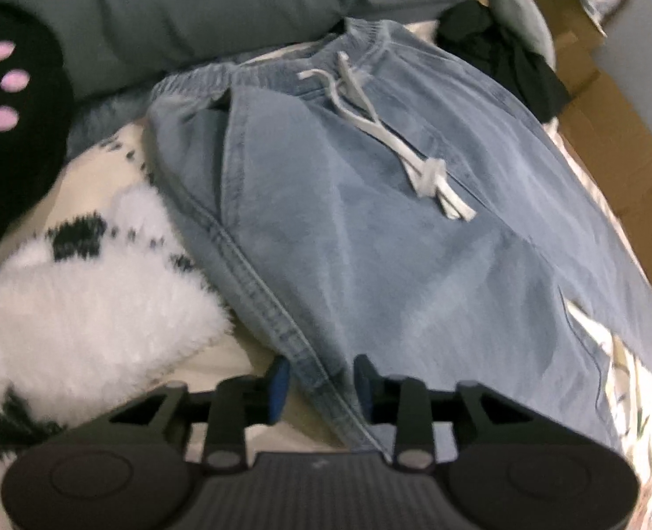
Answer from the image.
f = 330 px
[INFO] closest to lens, point (81, 112) or point (399, 450): Point (399, 450).
[INFO] point (146, 431)–point (569, 173) distance: 0.617 meters.
[INFO] point (569, 173) compared to point (139, 309), nearer: Point (139, 309).
[INFO] point (535, 428) depth estimate: 0.063 meters.
[INFO] point (390, 261) distance from viewpoint: 0.246 meters.
